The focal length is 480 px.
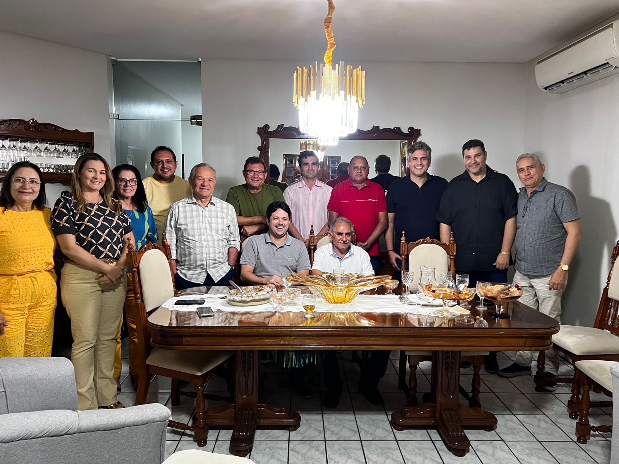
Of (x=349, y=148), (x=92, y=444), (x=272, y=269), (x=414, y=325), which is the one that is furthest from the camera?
(x=349, y=148)

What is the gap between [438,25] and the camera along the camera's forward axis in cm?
371

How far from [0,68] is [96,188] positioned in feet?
7.32

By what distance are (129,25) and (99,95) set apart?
114cm

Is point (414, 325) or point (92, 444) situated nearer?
point (92, 444)

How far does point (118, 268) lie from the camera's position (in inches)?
107

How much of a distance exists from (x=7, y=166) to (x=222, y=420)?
9.35 feet

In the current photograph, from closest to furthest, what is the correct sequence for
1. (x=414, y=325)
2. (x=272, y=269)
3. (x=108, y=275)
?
1. (x=414, y=325)
2. (x=108, y=275)
3. (x=272, y=269)

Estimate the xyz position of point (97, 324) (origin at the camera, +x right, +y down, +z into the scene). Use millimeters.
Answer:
(-1221, 532, 2758)

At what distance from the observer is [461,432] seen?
8.06 ft

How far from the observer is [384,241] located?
4.82 meters

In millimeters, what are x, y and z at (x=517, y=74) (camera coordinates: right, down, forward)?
(2132, -1614, 4898)

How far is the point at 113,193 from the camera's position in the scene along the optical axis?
283 cm

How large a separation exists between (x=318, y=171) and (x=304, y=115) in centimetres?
150

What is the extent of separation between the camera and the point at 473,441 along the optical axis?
252 centimetres

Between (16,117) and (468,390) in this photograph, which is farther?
(16,117)

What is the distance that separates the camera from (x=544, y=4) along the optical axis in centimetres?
323

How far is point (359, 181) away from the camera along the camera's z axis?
13.1ft

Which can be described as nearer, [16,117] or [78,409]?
[78,409]

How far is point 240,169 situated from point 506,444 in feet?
11.4

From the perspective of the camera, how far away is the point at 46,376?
1727 mm

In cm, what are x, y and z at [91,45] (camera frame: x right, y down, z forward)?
(-201, -172, 442)

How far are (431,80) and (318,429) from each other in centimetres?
369
